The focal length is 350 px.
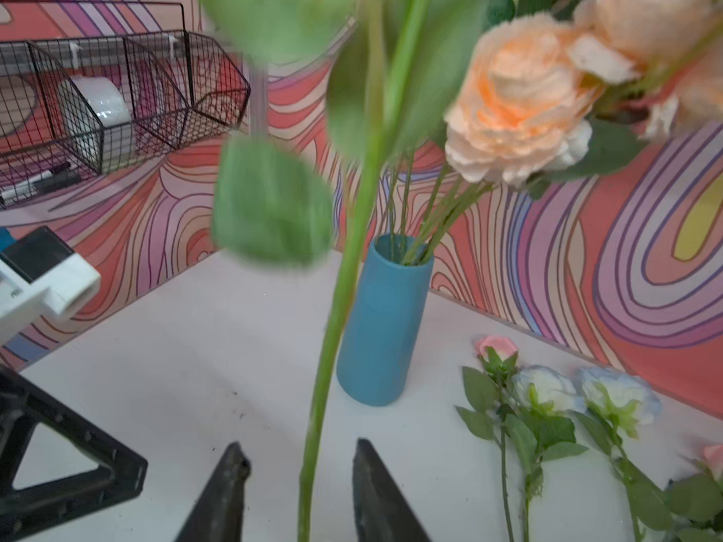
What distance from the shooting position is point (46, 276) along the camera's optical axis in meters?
0.17

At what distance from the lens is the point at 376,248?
42.1cm

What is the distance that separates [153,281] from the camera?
2.173 ft

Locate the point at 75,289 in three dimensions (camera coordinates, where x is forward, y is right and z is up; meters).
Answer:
(0.182, -0.174, -0.010)

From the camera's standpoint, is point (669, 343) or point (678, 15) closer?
point (678, 15)

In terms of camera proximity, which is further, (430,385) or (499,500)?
(430,385)

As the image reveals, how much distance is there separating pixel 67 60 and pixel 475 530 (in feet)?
2.40

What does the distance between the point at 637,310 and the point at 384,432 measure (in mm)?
435

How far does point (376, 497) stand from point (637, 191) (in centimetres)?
62.5

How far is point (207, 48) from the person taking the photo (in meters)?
0.57

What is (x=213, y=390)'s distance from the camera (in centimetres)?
46.4

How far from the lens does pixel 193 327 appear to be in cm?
54.4

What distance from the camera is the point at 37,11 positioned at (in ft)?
1.17

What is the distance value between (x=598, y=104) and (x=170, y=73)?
59.7cm

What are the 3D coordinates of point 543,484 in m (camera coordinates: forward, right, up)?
(0.470, 0.210, -0.238)

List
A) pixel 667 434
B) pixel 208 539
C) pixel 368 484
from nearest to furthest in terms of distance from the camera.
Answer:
pixel 208 539 < pixel 368 484 < pixel 667 434

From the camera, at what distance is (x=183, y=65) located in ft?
1.76

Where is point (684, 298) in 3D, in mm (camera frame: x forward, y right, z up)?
(591, 446, -35)

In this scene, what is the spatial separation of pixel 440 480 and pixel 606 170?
373 millimetres

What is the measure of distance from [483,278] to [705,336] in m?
0.29

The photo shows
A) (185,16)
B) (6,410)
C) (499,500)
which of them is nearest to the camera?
(6,410)

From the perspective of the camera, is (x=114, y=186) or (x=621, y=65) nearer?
(x=621, y=65)

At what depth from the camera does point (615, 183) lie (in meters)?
0.57
